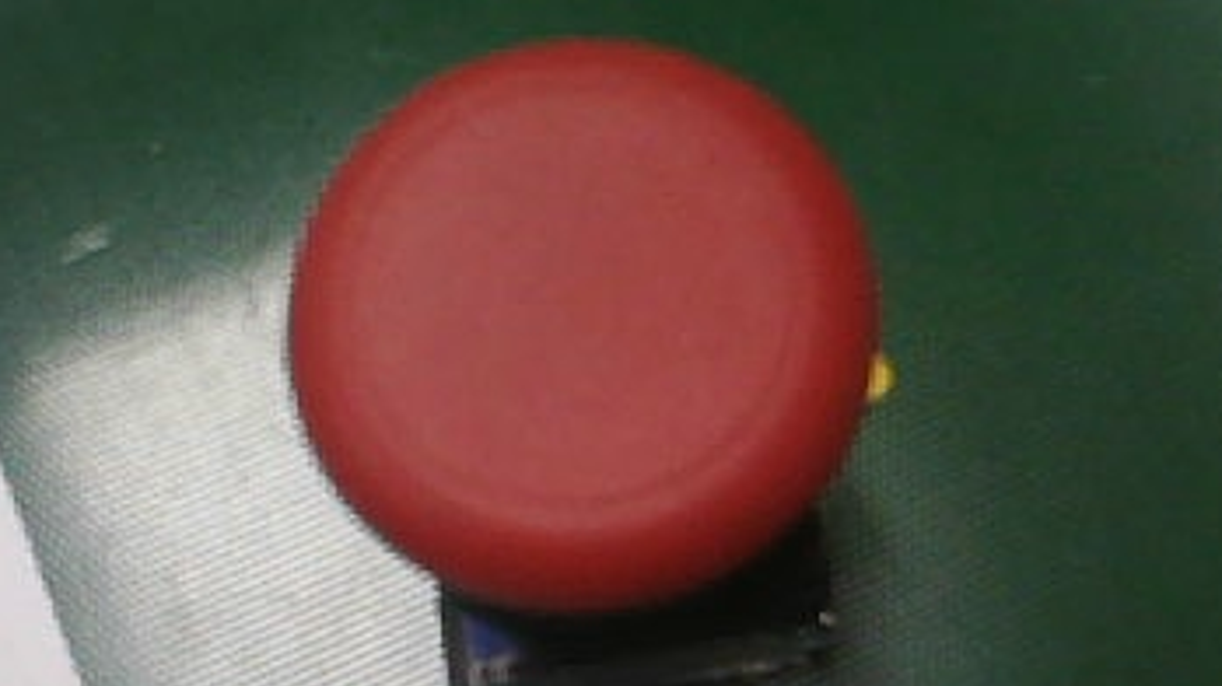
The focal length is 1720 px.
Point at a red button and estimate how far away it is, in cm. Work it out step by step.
Pixel: (589, 295)
Edge pixels: (292, 327), (877, 327)
Size in pixels = 877 - 292 = 585 px
Actual size ≈ 3.0 cm
Distance from the camera = focal length × actual size / size in pixels = 1720 × 3.0 / 585 = 8.8 cm
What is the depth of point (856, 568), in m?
0.17
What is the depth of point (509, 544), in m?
0.09
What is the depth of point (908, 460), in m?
0.18
